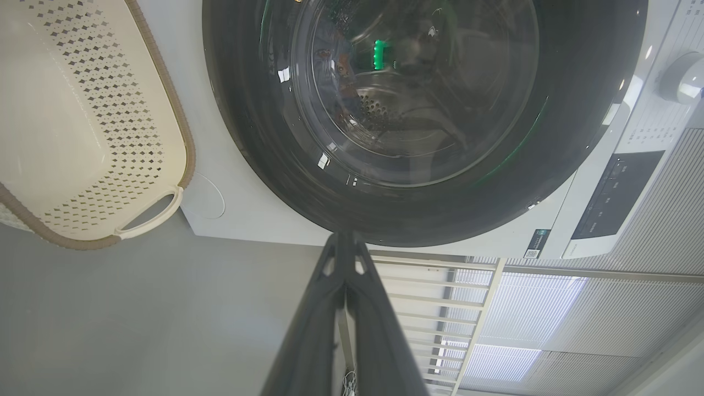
<question>Check whether pixel <494, 181> lies at a greater depth than pixel <271, 195>.</question>
<answer>no</answer>
<question>If I'm looking through this camera, how far away is the cream basket at <71, 138> in cm?</question>
<answer>Roughly 35.3 cm from the viewpoint.</answer>
<question>How far are the cream basket at <71, 138> and pixel <70, 276> from each other in cm?</question>
<answer>Straight line: 19.0 cm.</answer>
<question>Between pixel <232, 162> and pixel <515, 176>, which is further from where the shot was taken?</question>
<answer>The more distant is pixel <232, 162>.</answer>
<question>Looking at this photo, what's the depth of pixel <554, 208> in cm?</question>
<answer>The camera is 37.5 cm from pixel <554, 208>.</answer>
<question>Distance of pixel <464, 215> from the lens in cm?</question>
<answer>Roughly 35.6 cm.</answer>
